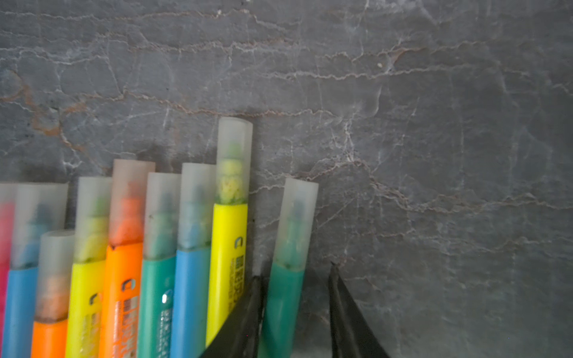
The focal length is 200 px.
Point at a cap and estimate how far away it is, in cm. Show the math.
Position in the image: (235, 129)
Edge pixels: (216, 160), (250, 162)
Span in pixels = sqrt((250 - 216)**2 + (162 - 160)**2) = 34 px
True span ~ 1.4 cm
Depth = focal length * true span / span in pixels = 200 * 1.4 / 34 = 8.2 cm
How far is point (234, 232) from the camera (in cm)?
8.8
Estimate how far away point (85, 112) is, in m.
0.103
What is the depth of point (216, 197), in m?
0.089
